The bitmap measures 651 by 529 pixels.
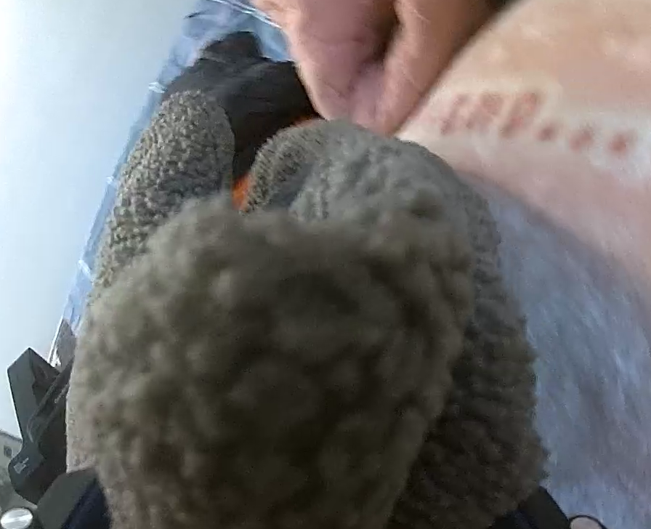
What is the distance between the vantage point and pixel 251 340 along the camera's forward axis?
6.6 centimetres

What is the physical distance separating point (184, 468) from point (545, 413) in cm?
13.2

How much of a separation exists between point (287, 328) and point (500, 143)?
19.0 centimetres

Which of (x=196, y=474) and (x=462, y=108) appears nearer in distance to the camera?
(x=196, y=474)

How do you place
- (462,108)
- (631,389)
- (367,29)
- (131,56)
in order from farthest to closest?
(131,56), (367,29), (462,108), (631,389)

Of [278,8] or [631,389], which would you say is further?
[278,8]

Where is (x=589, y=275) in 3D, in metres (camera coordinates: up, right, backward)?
(-0.002, 0.101, -0.149)

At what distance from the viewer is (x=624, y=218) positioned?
0.141 m

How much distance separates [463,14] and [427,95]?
7.1 centimetres

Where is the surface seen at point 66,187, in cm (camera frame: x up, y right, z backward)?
(26.6, -81.5, -123.5)

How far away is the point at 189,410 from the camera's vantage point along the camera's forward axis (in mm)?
65

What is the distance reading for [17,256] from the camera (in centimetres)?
130.6

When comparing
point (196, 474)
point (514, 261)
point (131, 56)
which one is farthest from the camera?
point (131, 56)

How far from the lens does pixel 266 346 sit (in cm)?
6.7

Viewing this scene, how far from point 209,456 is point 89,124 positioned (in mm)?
1383

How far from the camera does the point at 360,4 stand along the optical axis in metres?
0.326

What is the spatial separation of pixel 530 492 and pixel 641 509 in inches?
2.42

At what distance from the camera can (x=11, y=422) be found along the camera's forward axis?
163.8 centimetres

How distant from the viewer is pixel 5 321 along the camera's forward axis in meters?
1.414

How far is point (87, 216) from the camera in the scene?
4.178 feet

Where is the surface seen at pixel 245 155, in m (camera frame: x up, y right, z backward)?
(0.115, -0.081, -0.450)

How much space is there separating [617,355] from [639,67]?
11.5 cm

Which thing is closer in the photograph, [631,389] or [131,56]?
[631,389]
